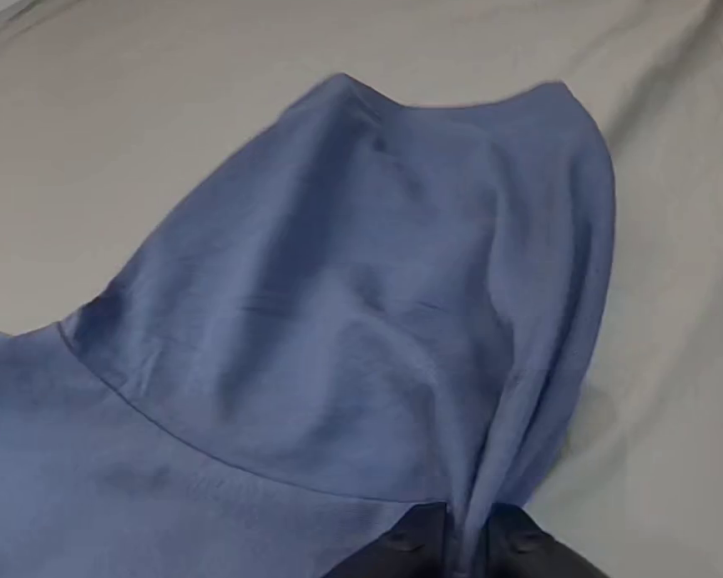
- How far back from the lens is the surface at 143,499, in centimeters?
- about 11.9 centimeters
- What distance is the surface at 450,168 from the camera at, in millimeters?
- about 172 millimeters
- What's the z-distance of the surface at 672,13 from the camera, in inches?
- about 11.4 inches
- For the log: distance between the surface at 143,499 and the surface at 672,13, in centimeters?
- about 45.6 centimeters
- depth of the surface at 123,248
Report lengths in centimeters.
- about 18.4 centimeters
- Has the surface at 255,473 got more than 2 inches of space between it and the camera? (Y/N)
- Y
